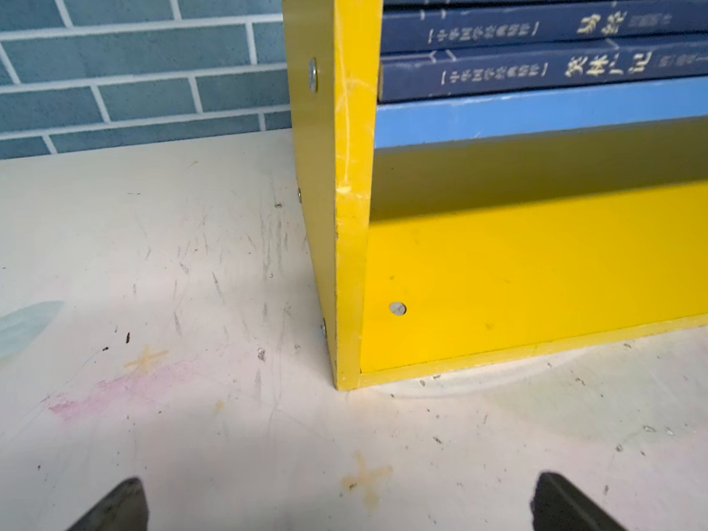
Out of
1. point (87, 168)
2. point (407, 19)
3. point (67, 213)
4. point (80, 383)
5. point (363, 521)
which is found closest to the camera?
point (407, 19)

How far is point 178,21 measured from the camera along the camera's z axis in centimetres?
34.7

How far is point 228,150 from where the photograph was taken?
14.53 inches

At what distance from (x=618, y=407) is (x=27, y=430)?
0.299m

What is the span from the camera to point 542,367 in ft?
0.730

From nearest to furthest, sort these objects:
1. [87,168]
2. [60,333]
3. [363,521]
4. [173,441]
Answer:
[363,521] < [173,441] < [60,333] < [87,168]

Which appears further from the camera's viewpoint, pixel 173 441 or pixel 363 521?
pixel 173 441

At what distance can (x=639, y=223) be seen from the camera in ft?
0.943

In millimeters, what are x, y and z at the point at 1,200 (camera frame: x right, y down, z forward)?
(-294, -51, 317)

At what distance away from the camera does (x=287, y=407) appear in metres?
0.202

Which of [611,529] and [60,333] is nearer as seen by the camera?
[611,529]

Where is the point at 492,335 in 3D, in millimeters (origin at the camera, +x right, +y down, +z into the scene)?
(76, 37, 222)

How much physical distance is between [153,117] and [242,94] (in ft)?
0.309

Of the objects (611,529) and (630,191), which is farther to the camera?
(630,191)

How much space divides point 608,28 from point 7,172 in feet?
1.478

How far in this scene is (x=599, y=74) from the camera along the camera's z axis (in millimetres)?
117

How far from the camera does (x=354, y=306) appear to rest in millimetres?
164

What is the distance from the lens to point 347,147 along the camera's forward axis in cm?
11.6

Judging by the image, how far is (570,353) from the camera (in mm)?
229

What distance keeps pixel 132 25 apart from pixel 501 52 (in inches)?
14.32

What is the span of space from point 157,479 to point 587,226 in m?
0.298

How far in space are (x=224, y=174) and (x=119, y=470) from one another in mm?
229

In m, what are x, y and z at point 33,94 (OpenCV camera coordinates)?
(-0.304, -0.152, 0.359)
